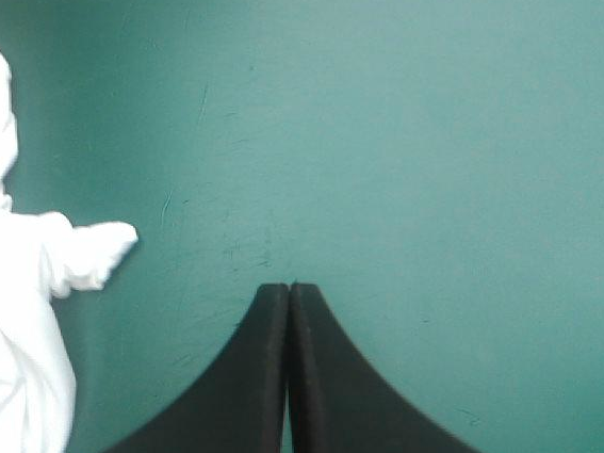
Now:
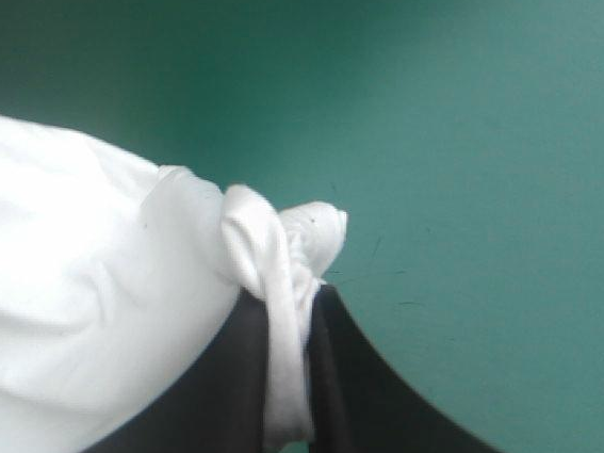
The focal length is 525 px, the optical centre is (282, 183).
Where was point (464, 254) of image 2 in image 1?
[285, 84]
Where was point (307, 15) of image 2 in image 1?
out of view
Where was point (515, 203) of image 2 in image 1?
[326, 25]
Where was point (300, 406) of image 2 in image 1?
moved
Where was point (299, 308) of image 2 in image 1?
moved
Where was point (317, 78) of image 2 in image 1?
out of view
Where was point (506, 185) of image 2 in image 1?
[316, 10]
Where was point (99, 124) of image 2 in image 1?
out of view
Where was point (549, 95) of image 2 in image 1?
out of view
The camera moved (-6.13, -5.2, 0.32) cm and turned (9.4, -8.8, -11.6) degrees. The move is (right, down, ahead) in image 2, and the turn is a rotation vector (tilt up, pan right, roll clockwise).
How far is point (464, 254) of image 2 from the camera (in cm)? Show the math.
Match in image 1: (285, 84)
Lens distortion: small
Corrected for the turn = (285, 84) rotated by (-9.4, 8.8, 11.6) degrees = (376, 181)
Disparity in x = 376 - 464 = -88 px
Pixels from centre = 376 - 282 = 94 px
Depth = (focal length * move right - pixels from centre * move ahead) / disparity = (525 * (-6.13) - 94 * 0.32) / (-88) = (-3218.25 - 30.08) / (-88) = -3248.33 / (-88) = 36.9 cm
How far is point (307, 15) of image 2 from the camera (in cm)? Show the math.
Match in image 1: out of view, so can't triangulate
Depth by eye ≈ 48.2 cm
